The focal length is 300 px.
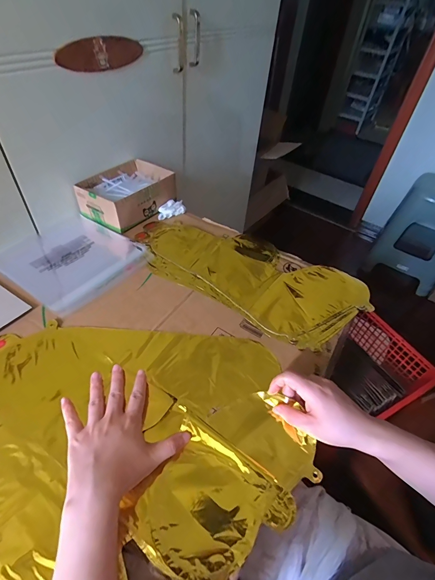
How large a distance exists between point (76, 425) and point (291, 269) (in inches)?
17.40

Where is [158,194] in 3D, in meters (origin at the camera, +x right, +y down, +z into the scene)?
(-0.131, -0.211, 0.673)

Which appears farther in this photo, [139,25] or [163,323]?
[139,25]

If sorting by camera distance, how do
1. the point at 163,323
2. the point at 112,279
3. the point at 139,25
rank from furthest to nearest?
1. the point at 139,25
2. the point at 112,279
3. the point at 163,323

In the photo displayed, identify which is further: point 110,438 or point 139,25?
point 139,25

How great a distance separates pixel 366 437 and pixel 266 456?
11.4cm

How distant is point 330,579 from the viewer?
0.409 m

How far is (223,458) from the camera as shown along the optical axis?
0.351 metres

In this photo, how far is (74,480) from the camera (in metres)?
0.292

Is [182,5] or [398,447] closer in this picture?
[398,447]

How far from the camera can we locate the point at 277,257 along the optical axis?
625 millimetres

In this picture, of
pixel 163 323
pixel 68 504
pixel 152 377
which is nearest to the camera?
pixel 68 504

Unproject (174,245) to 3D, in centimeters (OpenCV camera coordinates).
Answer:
(-8.7, -9.1, 61.6)

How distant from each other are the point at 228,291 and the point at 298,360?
0.540 ft

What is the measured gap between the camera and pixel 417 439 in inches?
13.44

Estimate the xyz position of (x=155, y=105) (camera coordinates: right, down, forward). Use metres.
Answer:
(-0.160, -0.475, 0.783)

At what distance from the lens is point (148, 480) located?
33.4cm

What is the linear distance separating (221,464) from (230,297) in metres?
0.263

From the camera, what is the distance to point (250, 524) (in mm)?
316

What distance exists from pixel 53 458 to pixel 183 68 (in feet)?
2.718

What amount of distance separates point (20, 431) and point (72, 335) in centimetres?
13.7

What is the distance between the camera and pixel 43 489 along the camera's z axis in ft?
1.050

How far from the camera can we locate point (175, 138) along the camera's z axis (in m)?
0.857
